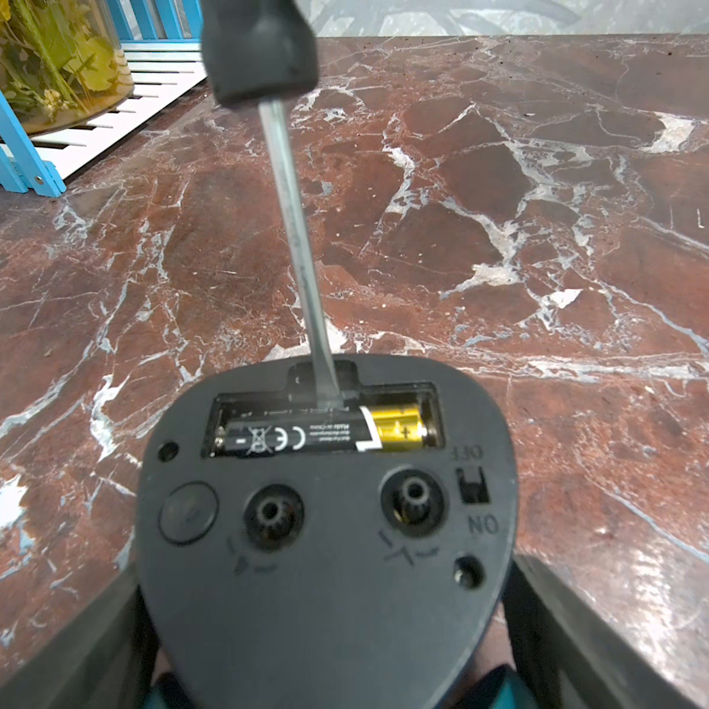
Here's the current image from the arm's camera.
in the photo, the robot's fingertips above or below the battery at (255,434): below
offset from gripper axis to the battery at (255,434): left 1.8 centimetres, up 3.0 centimetres
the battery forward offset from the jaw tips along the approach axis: 1.2 centimetres
